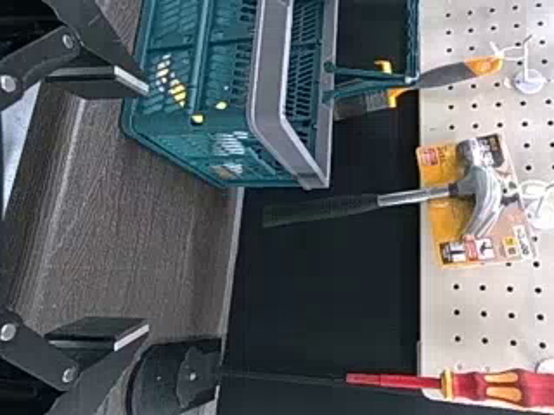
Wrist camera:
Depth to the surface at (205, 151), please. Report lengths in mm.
427 millimetres
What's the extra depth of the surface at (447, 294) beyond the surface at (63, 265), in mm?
133 millimetres
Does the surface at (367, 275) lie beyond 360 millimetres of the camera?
yes
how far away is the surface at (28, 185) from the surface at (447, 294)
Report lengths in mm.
450 millimetres
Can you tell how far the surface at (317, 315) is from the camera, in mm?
535 millimetres
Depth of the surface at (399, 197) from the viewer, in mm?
394 millimetres
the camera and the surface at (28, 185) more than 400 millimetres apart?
no
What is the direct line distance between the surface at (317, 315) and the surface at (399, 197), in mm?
228 millimetres
